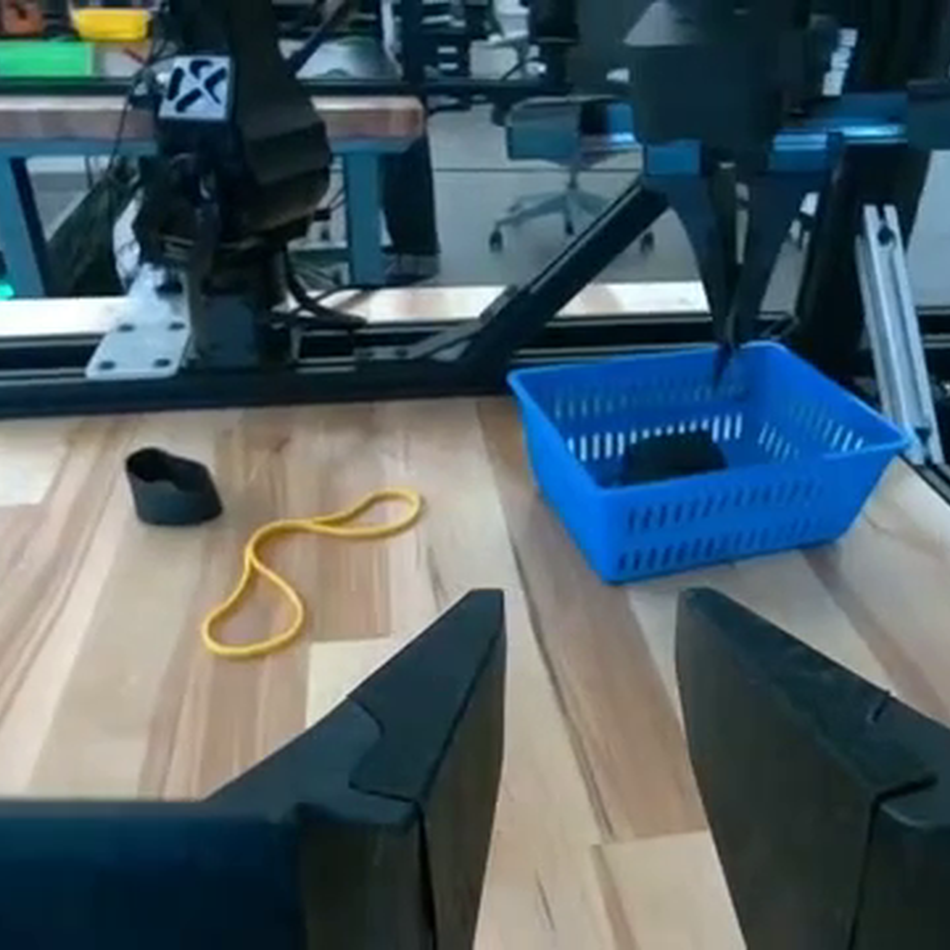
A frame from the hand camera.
1. In which direction and by how much should the end effector translate sideways to align with the blue basket @ 650,526?
(1) left: 4.1 centimetres
(2) right: 4.1 centimetres
2
